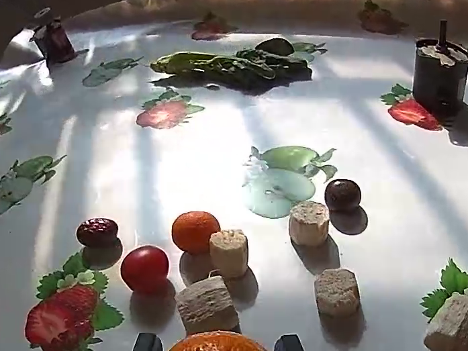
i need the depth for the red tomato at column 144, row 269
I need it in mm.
~253 mm.
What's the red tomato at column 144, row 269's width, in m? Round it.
~0.03 m.
